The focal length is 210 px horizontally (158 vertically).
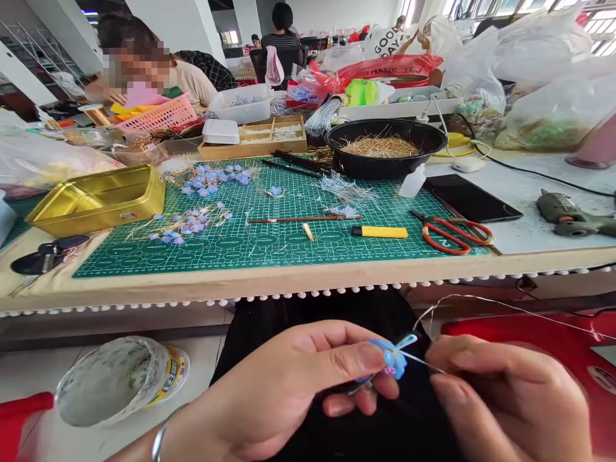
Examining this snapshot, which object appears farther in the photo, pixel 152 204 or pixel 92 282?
pixel 152 204

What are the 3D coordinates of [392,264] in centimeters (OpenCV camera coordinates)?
(11.4, 6.0, 29.8)

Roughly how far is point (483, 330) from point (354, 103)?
1126 millimetres

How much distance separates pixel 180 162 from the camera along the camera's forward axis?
575 mm

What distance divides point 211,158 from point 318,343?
0.626 meters

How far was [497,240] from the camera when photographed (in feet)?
1.052

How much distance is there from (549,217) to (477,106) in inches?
17.15

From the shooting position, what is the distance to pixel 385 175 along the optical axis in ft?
1.557

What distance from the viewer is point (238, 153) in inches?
22.58

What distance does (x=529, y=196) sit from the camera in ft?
1.313

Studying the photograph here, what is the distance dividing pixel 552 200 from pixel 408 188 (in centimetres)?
20.2

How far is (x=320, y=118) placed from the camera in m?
0.511

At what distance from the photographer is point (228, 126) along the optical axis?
0.596 metres

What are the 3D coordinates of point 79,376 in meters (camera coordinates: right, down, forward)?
(-0.748, 0.633, 0.634)

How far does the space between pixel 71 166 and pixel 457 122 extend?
3.169 ft

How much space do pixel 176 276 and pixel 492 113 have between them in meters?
0.819

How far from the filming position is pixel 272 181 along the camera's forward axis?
475mm

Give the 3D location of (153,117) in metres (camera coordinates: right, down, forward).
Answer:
(-0.429, -0.417, 0.565)

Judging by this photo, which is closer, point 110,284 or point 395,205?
point 110,284

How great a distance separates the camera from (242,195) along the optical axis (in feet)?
1.432
